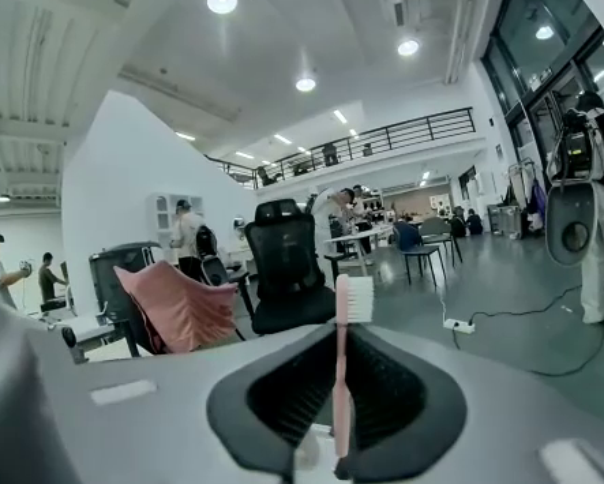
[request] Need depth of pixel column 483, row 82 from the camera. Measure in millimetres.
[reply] approx. 2761 millimetres
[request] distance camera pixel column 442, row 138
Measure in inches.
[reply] approx. 164.7 inches
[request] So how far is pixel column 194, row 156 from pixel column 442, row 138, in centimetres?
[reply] approx. 589.4 centimetres
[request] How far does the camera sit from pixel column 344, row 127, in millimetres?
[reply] approx. 6408 millimetres
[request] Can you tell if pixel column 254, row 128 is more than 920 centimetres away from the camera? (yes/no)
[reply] no
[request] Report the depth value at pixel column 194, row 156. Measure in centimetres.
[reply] approx. 381.6 centimetres
